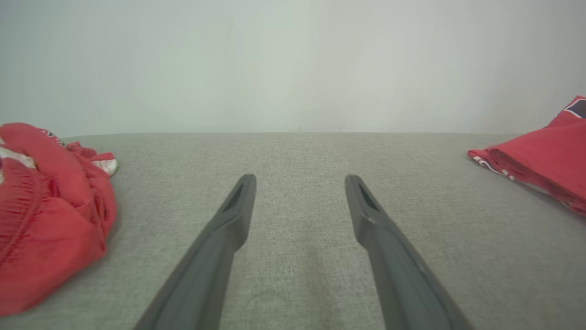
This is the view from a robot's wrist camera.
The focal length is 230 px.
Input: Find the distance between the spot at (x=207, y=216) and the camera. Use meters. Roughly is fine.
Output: ~0.18 meters
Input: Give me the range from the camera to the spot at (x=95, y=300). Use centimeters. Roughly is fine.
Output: ~12 centimeters
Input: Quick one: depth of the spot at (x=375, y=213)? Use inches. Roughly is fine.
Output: ~3 inches
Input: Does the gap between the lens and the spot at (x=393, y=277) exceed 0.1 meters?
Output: no
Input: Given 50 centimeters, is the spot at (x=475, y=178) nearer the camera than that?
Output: yes
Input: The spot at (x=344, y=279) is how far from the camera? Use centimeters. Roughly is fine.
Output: ~14 centimeters
